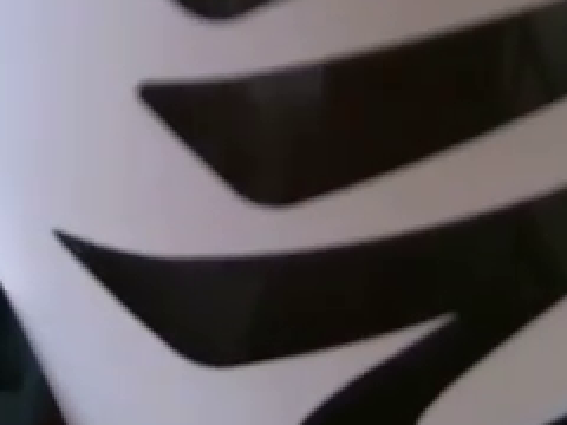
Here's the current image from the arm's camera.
The spot at [530, 407] sits 0.064 m from the camera.
The spot at [478, 121] sits 0.046 m from the camera.
The spot at [487, 86] sits 0.045 m from the camera.
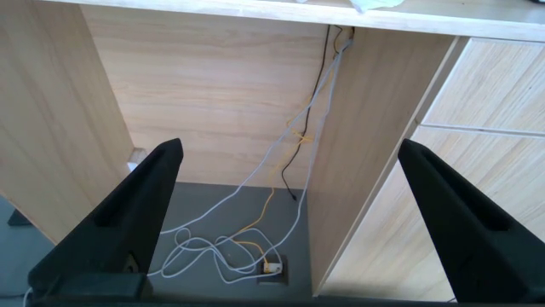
The spot at [70, 170] sits 0.765 m from the camera.
The spot at [118, 88] sits 0.929 m from the camera.
The spot at [185, 281] sits 1.001 m from the camera.
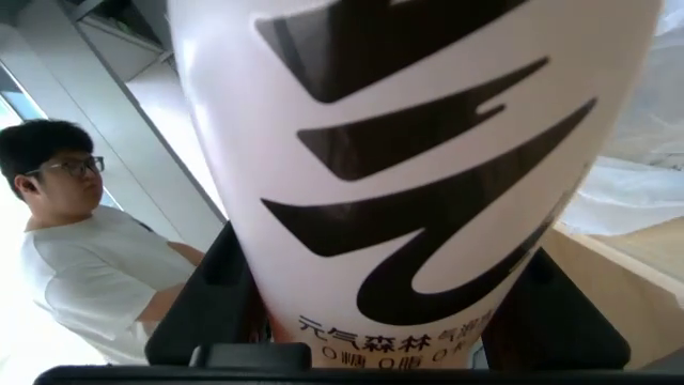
The spot at [467, 283] sits 0.064 m from the camera.
The spot at [234, 277] sits 0.083 m from the camera.
The spot at [270, 280] sits 0.071 m from the camera.
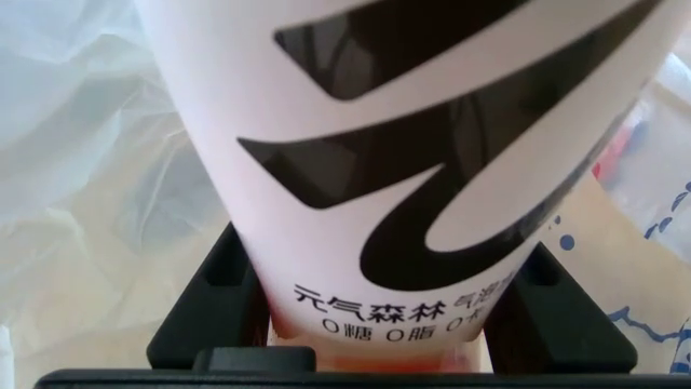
The spot at [579, 343] sits 0.067 m from the camera.
The spot at [162, 237] sits 0.162 m from the camera.
The spot at [132, 188] sits 0.148 m from the camera.
